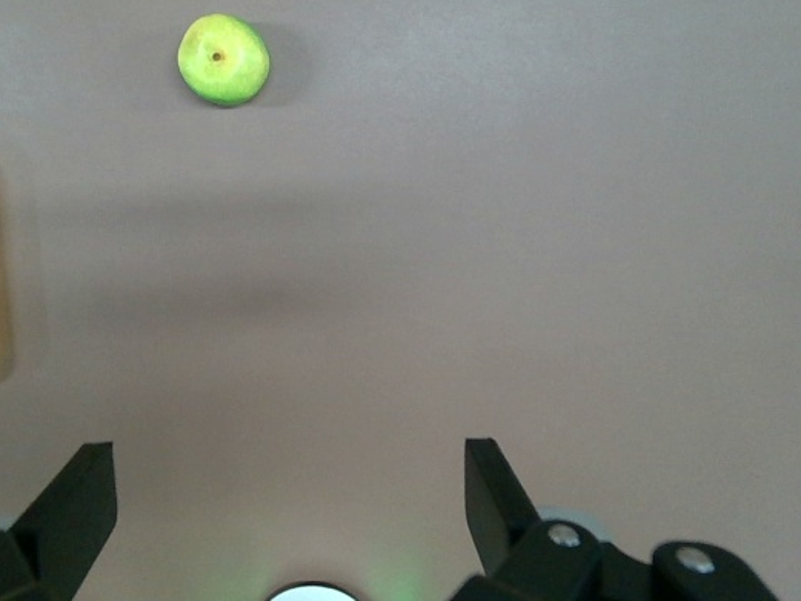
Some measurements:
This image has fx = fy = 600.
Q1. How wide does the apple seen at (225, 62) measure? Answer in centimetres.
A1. About 8.0 centimetres

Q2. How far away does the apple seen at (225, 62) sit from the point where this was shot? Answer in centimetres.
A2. About 52.3 centimetres

